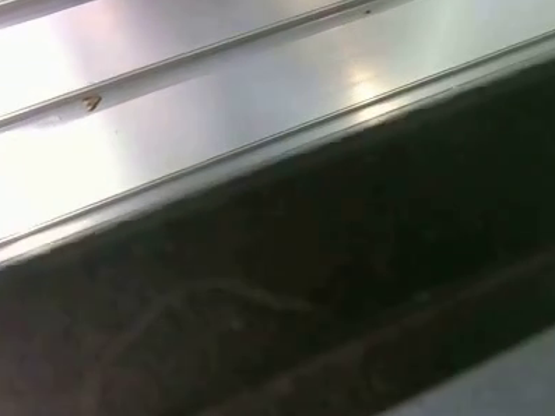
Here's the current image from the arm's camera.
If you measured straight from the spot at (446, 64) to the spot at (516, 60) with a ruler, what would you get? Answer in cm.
3.0 cm.
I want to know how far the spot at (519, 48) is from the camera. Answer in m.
0.220 m.
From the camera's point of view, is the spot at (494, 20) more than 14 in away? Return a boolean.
False
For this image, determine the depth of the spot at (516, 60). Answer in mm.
219 mm.
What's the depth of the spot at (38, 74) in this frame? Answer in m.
0.205 m.
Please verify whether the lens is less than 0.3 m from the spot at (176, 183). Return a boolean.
True
